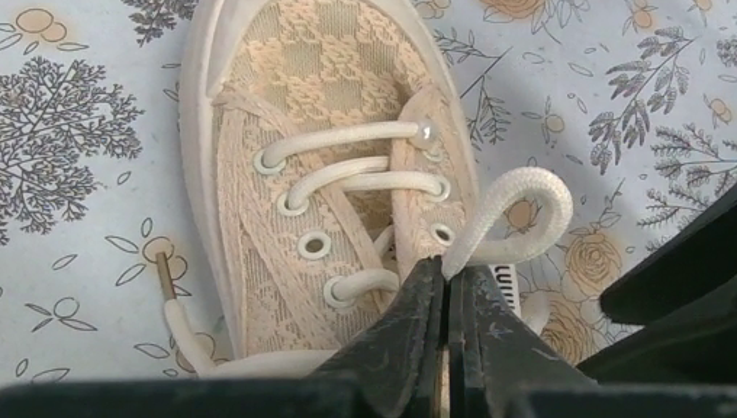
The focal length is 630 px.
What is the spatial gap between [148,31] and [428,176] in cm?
13.3

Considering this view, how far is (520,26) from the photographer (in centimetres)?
28.6

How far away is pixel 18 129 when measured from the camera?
22.8 cm

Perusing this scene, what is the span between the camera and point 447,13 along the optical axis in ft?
0.920

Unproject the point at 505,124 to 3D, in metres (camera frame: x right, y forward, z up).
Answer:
(0.061, 0.268, 0.037)

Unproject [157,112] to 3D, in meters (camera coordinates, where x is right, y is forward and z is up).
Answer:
(-0.075, 0.239, 0.035)

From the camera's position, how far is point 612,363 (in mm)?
182

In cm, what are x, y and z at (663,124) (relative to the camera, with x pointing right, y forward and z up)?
(14.4, 28.6, 4.2)

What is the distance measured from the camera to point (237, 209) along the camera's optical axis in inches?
7.05

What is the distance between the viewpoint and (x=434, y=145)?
194 millimetres

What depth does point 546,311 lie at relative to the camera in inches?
9.57

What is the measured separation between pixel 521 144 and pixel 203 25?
13.6cm

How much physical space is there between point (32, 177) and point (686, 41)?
301 millimetres

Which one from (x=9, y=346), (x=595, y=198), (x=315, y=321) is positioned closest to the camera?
(x=315, y=321)

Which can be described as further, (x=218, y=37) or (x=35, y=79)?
(x=35, y=79)

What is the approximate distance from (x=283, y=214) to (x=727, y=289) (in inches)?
4.70

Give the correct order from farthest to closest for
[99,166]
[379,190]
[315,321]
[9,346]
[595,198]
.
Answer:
[595,198] > [99,166] > [9,346] > [379,190] > [315,321]

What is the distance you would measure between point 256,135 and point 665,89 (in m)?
0.213

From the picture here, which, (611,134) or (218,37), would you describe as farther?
(611,134)

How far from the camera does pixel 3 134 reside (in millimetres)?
227

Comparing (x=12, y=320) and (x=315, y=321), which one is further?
(x=12, y=320)

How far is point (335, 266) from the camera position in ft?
0.553

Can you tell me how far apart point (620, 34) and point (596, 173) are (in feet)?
0.269
